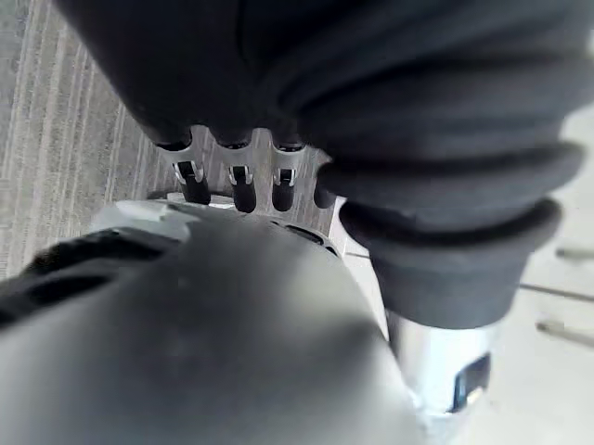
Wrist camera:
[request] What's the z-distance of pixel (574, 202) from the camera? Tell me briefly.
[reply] Somewhere near 9.1 inches.
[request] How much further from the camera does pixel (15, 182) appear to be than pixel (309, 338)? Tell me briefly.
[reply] It's 13.6 inches deeper.
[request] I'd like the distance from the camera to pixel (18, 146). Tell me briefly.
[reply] Roughly 16.6 inches.
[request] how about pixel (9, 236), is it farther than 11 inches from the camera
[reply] yes
